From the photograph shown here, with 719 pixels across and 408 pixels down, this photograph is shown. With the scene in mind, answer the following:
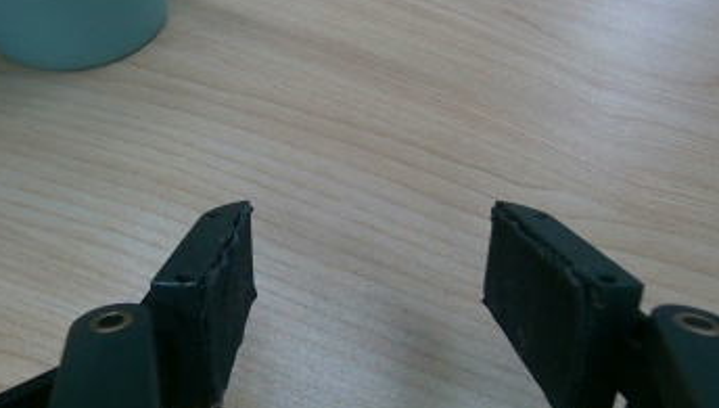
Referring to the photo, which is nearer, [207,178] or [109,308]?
[109,308]

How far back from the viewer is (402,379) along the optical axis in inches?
4.62

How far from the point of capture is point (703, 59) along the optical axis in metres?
0.211

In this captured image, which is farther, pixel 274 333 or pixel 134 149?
pixel 134 149

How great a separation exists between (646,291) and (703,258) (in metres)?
0.027

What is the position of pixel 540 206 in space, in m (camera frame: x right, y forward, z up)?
(0.060, 0.154, -0.001)

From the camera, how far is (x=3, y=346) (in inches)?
4.23

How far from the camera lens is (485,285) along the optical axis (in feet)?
0.383

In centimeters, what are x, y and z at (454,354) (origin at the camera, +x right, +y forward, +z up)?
(2.5, 12.3, -4.0)

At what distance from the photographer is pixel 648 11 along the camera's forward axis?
0.228 m

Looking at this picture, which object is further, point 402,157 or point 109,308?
point 402,157

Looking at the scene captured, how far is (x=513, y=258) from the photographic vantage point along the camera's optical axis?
0.092 metres

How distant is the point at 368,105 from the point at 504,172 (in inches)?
2.12

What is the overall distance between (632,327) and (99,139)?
15.3 centimetres

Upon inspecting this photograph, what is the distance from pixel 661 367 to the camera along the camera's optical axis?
6.3cm

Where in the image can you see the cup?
(47,5)

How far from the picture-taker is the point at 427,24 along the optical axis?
20.1 cm

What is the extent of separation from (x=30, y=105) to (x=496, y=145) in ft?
0.538
